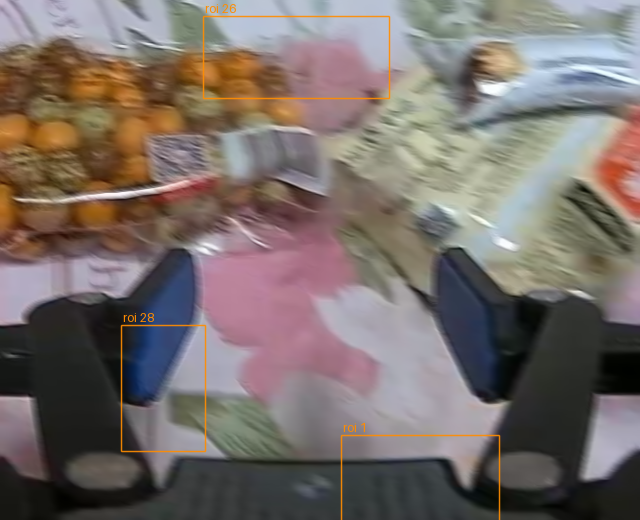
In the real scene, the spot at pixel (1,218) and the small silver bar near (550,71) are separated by 22.0 cm, point to point.
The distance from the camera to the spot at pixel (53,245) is 25.0 cm.
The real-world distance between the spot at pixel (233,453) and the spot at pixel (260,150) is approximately 11.1 cm.
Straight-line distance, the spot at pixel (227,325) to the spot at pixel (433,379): 8.5 cm.
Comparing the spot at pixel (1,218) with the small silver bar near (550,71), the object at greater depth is the small silver bar near (550,71).
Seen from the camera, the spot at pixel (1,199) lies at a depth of 22.9 cm.
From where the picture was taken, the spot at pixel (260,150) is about 25.7 cm away.
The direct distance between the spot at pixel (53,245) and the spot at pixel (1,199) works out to 2.8 cm.
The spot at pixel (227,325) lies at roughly 26.8 cm from the camera.
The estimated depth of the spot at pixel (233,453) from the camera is 25.1 cm.
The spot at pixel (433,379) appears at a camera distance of 28.6 cm.
